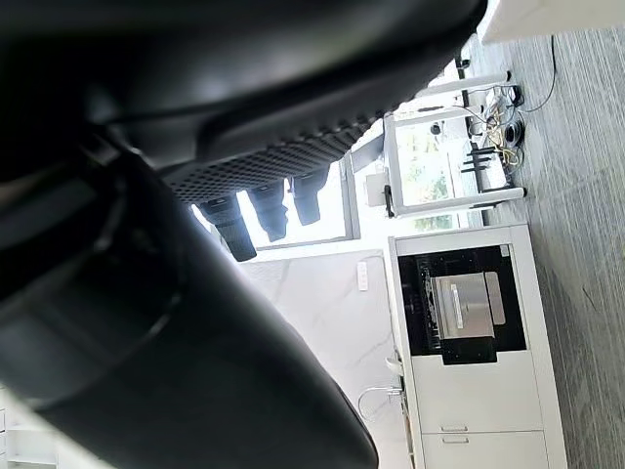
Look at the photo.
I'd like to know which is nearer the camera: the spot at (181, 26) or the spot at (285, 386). spot at (181, 26)
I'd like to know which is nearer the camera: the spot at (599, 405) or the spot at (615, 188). spot at (615, 188)
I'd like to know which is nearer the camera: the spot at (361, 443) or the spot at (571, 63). spot at (361, 443)
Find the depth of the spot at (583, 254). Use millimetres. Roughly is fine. 1191
